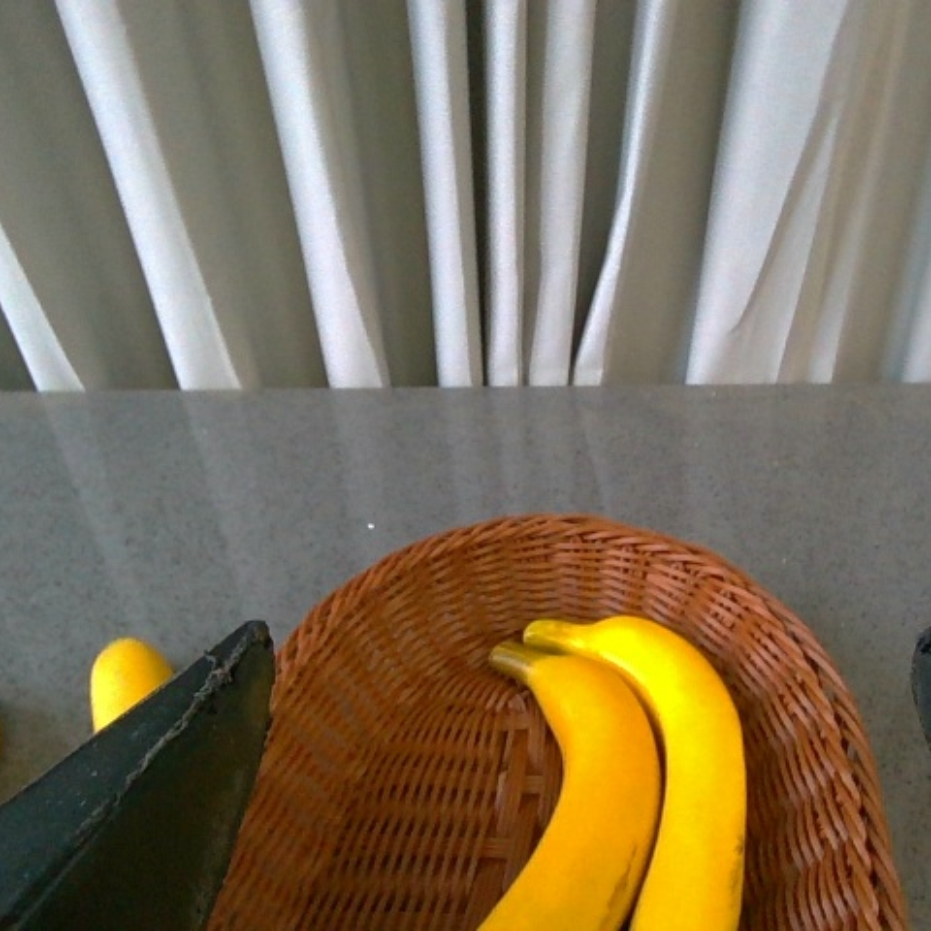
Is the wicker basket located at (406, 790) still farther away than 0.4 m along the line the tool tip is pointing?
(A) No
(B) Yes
(A) No
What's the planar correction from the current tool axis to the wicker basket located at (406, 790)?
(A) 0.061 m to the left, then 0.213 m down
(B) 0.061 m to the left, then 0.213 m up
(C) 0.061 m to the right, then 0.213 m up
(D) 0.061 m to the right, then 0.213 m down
(A) 0.061 m to the left, then 0.213 m down
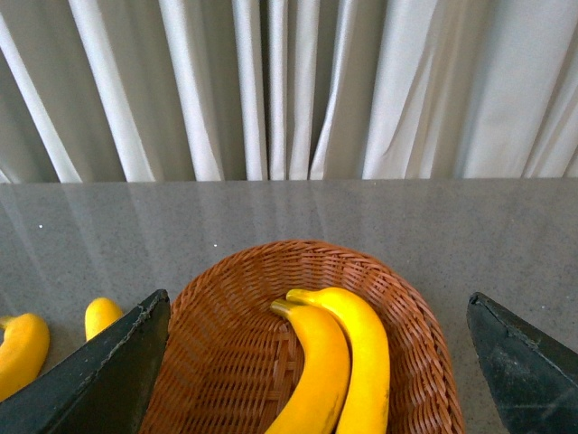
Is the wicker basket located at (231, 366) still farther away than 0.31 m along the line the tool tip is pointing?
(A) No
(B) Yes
(A) No
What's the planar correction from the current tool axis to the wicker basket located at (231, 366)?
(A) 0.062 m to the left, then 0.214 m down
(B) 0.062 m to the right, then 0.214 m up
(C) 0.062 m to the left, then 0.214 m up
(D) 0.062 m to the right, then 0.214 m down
(A) 0.062 m to the left, then 0.214 m down
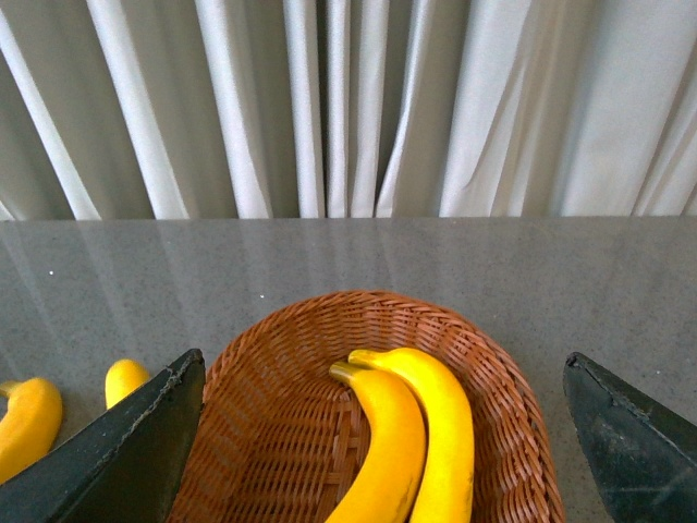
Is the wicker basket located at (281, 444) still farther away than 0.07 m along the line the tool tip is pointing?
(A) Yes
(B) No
(A) Yes
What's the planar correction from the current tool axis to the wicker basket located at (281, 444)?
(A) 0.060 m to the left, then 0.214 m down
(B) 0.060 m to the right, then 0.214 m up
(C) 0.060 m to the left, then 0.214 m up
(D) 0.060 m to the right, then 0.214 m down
(A) 0.060 m to the left, then 0.214 m down
